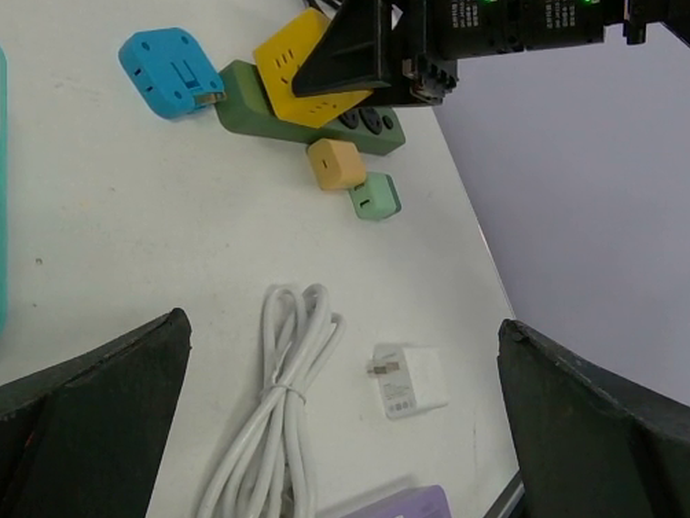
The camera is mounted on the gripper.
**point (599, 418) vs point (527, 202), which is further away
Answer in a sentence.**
I'd go with point (527, 202).

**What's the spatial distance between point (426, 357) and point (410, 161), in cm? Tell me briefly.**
Close to 28.7 cm.

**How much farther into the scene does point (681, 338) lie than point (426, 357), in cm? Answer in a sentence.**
That's about 23.9 cm.

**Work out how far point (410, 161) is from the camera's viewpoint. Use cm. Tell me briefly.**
65.7 cm.

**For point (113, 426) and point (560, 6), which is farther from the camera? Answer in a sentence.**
The farther one is point (560, 6).

